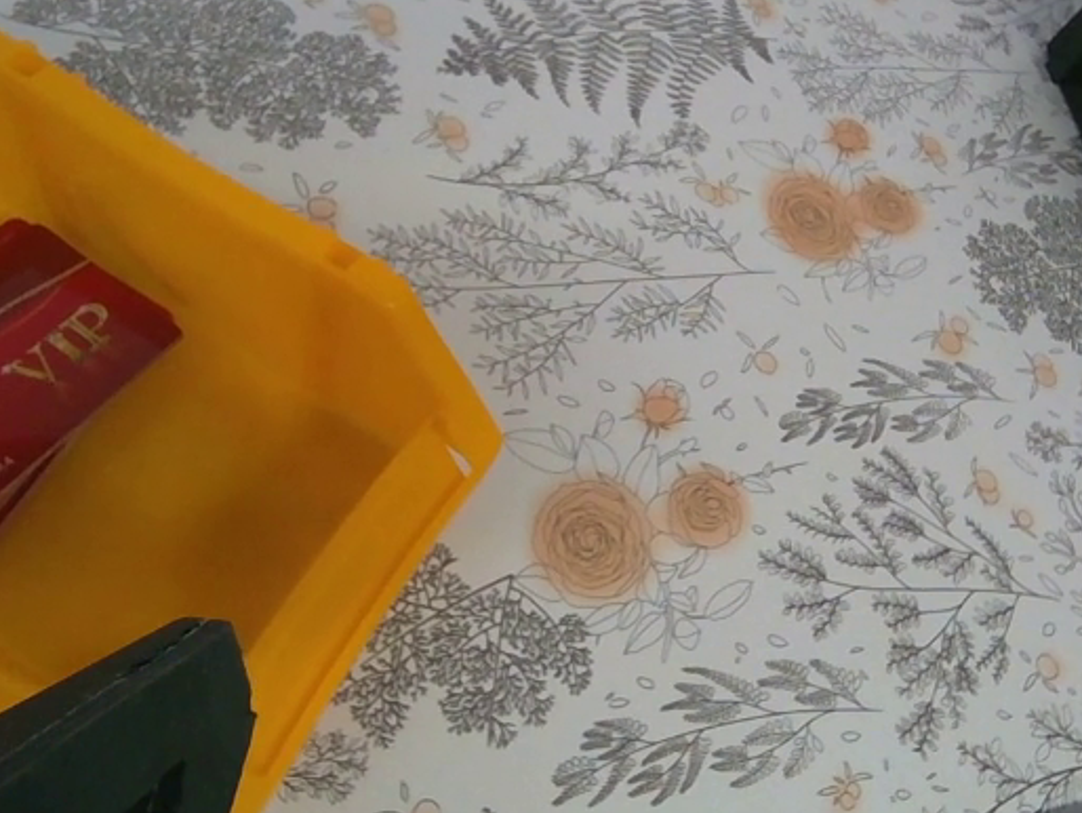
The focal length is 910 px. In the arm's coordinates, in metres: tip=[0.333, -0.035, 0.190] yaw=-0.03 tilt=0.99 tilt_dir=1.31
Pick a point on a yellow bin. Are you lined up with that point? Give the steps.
Yellow bin: pixel (327, 470)
Where the gripper would land if lowered vertically: (452, 785)
Gap right in the picture ≈ -0.047 m
Gap up in the picture ≈ 0.085 m
Picture right, in the arm's axes = (cos(yaw), sin(yaw)) = (cos(-0.03), sin(-0.03)) = (1.000, -0.030)
Picture up, in the arm's axes = (-sin(yaw), cos(yaw)) = (0.030, 1.000)
Move = gap right × picture right + gap up × picture up = -0.047 × (1.000, -0.030) + 0.085 × (0.030, 1.000) = (-0.044, 0.086) m
New position = tip + move = (0.333, -0.035) + (-0.044, 0.086) = (0.289, 0.051) m
Distance to move = √((-0.044)² + 0.086²) = 0.097 m
Lined up (within 0.02 m)? 0.097 ≥ 0.02, so no
